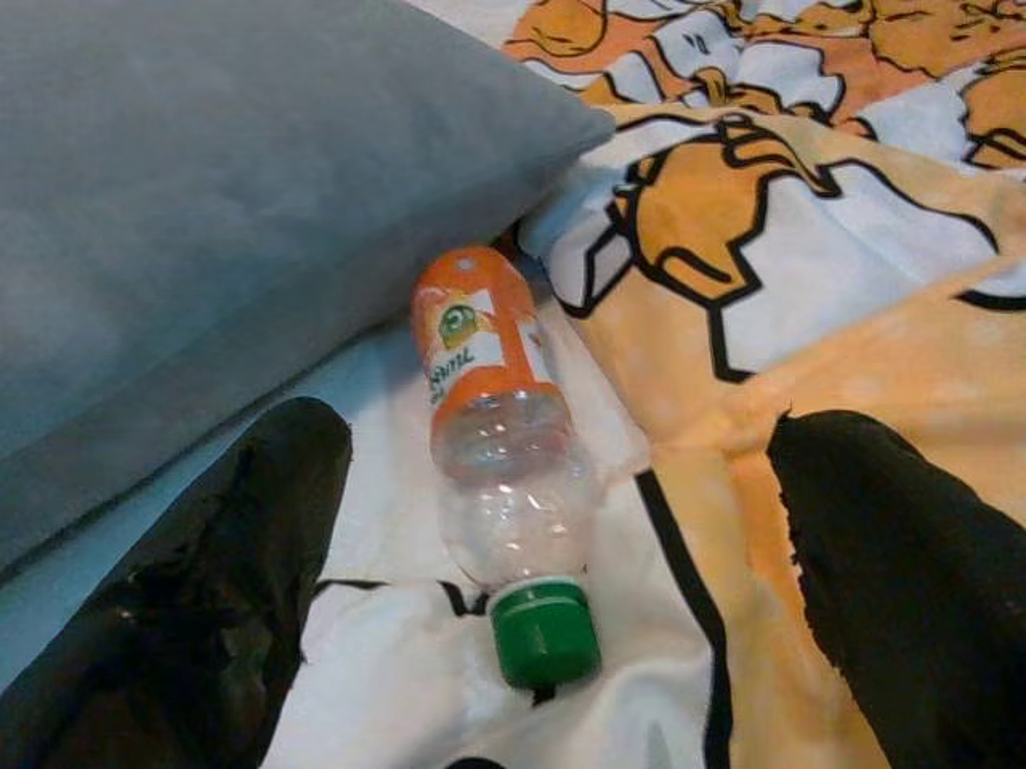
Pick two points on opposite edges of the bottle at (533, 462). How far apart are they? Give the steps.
Physical span ≈ 5.6 cm
Edges: (443, 475), (586, 456)
Span in the image = √((586 - 443)² + (475 - 456)²) = 144 px
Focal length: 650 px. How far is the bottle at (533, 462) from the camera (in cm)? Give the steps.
Depth = focal length × physical span / span in the image = 650 × 5.6 / 144 = 25.3 cm
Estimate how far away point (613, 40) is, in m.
0.56
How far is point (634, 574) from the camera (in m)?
0.17
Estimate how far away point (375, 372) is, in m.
0.31
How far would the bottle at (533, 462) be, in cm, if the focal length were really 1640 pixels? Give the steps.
Depth = focal length × physical span / span in the image = 1640 × 5.6 / 144 = 63.8 cm
